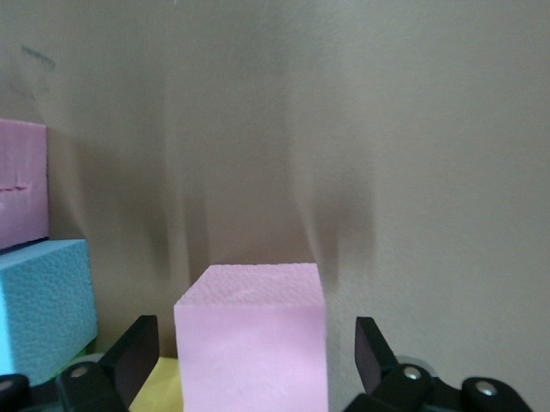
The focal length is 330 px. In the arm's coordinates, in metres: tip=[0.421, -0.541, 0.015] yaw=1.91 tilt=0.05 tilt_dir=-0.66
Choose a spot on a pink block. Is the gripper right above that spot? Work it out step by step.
Pink block: pixel (251, 337)
Going straight down, the gripper lands at: (256, 335)
Error right in the picture: about 0.002 m
Error up in the picture: about 0.014 m
Picture right, in the arm's axes = (cos(yaw), sin(yaw)) = (cos(1.91), sin(1.91)) = (-0.333, 0.943)
Picture up, in the arm's axes = (-sin(yaw), cos(yaw)) = (-0.943, -0.333)
Move = error right * picture right + error up * picture up = 0.002 * (-0.333, 0.943) + 0.014 * (-0.943, -0.333) = (-0.014, -0.003) m
Goal = tip + move = (0.421, -0.541) + (-0.014, -0.003) = (0.407, -0.544) m
Length of the move = sqrt((-0.014)^2 + (-0.003)^2) = 0.014 m
Lined up (within 0.02 m)? 0.014 < 0.02, so yes
